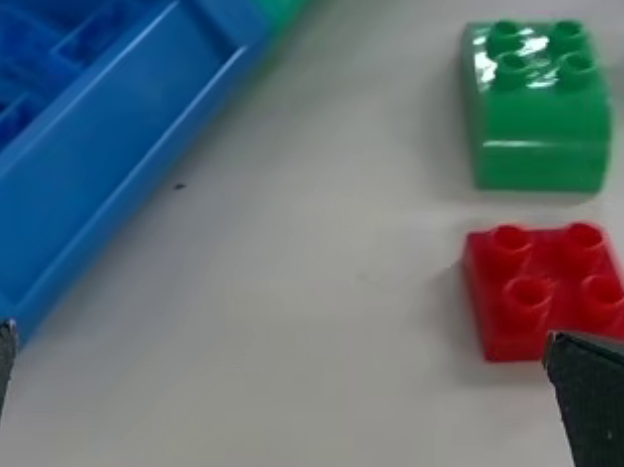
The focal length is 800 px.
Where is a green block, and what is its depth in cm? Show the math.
Location: (536, 93)
Edge pixels: (465, 106), (608, 106)
Size in pixels = 608 - 465 = 143 px
True size ~ 3.7 cm
Depth = focal length * true size / size in pixels = 800 * 3.7 / 143 = 20.7 cm
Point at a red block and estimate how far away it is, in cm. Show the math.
Location: (536, 280)
Edge pixels: (471, 301), (619, 274)
Size in pixels = sqrt((619 - 471)**2 + (301 - 274)**2) = 150 px
True size ~ 3.2 cm
Depth = focal length * true size / size in pixels = 800 * 3.2 / 150 = 17.1 cm
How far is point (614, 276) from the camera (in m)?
0.17
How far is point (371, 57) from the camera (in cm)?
25.9
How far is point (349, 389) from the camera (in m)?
0.18
